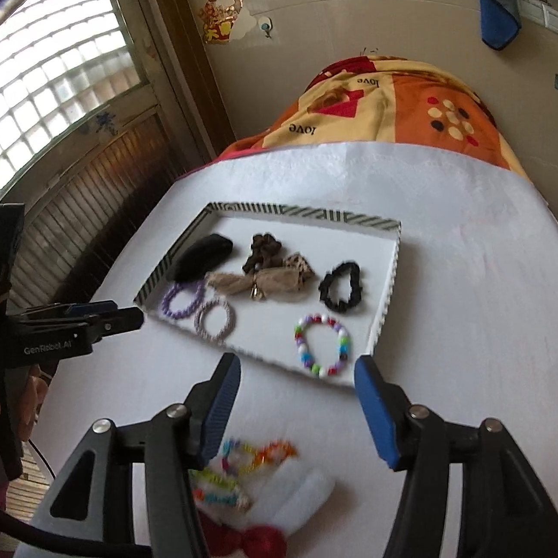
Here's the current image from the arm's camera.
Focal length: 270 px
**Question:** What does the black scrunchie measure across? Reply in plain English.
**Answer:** Looks like 2.0 in.

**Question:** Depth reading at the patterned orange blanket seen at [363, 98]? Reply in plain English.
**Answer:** Its depth is about 17.0 in.

